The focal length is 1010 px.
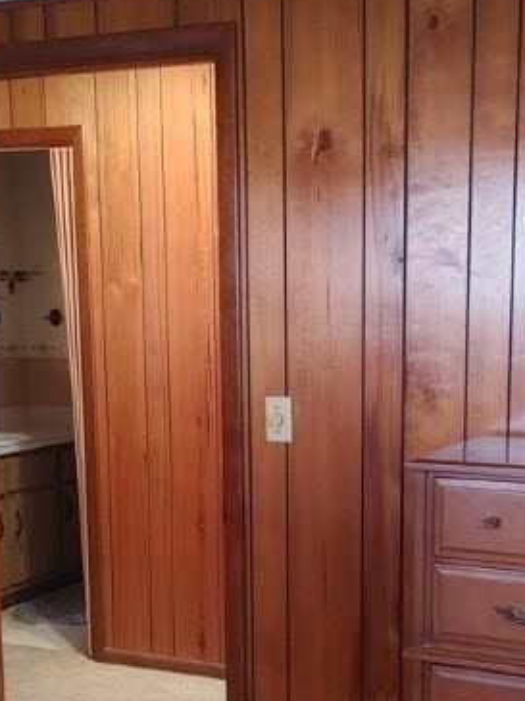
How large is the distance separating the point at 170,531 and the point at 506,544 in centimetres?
245

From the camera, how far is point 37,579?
5.25m

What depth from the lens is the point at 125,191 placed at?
4152 mm

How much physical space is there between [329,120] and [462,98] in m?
0.34

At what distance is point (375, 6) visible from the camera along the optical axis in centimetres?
253

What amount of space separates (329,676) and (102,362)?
2009mm

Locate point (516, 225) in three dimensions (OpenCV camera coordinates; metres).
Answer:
(0.60, -0.29, 2.39)

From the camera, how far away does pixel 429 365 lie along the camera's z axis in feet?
8.16

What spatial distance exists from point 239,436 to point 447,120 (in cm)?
96

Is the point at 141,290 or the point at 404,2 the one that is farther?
the point at 141,290

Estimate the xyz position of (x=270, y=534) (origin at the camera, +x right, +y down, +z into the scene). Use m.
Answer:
(0.02, 0.50, 2.68)

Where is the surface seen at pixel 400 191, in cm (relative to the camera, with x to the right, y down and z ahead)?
(34, -38, 252)

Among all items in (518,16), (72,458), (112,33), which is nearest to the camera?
(518,16)

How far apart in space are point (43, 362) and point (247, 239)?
3.45 m

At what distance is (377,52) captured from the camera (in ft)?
8.32

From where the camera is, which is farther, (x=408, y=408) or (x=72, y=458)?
(x=72, y=458)

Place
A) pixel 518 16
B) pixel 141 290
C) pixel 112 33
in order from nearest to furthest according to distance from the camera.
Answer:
pixel 518 16 → pixel 112 33 → pixel 141 290

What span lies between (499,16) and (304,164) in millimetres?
574

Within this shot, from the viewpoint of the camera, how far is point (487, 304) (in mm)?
2419

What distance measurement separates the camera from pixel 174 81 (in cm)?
402

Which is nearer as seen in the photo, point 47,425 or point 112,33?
point 112,33

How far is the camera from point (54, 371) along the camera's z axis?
5894 millimetres

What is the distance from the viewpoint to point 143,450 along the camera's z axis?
419 centimetres
